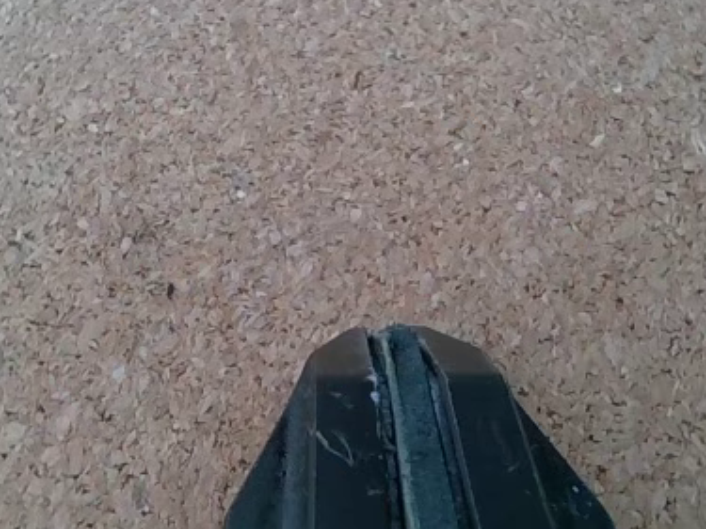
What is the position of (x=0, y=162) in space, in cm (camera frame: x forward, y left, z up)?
(12.4, 6.0, 1.7)

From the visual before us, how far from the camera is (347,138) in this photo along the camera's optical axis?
127 millimetres

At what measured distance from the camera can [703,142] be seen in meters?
0.126

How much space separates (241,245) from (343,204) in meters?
0.018

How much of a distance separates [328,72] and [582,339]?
0.064 m

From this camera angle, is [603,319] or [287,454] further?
[603,319]

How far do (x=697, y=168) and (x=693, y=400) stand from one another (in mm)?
41

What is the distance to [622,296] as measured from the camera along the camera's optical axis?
112 millimetres

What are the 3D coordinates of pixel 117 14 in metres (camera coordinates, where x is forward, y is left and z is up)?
(0.141, 0.045, 0.048)

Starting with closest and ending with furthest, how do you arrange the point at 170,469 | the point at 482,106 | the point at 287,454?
the point at 287,454 < the point at 170,469 < the point at 482,106

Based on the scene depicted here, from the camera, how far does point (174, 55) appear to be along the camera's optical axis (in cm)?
13.6

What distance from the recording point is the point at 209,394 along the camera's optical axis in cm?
10.4

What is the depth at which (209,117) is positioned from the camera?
5.08 inches

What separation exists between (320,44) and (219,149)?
2.9cm

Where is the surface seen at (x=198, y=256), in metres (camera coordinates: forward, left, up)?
(0.115, 0.024, 0.001)

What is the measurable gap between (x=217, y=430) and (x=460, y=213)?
51mm

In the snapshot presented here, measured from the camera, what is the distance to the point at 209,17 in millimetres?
141

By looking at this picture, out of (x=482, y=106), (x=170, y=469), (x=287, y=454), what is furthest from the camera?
(x=482, y=106)

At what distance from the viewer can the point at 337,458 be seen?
0.223 feet

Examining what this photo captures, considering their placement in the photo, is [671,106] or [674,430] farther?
[671,106]

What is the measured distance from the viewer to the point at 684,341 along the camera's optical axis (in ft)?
0.357

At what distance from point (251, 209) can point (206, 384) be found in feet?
0.099
